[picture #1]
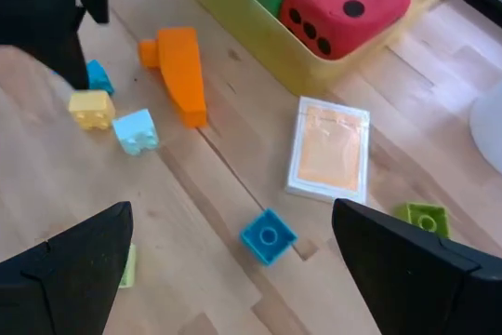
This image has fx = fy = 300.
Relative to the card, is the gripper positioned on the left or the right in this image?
left

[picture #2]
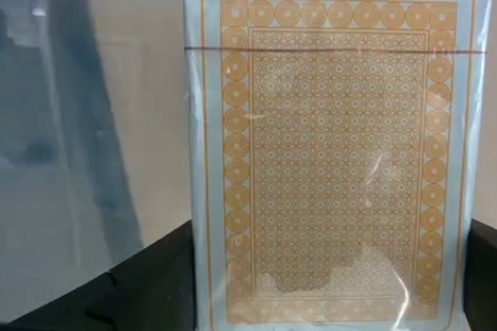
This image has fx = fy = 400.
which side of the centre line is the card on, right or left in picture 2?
right

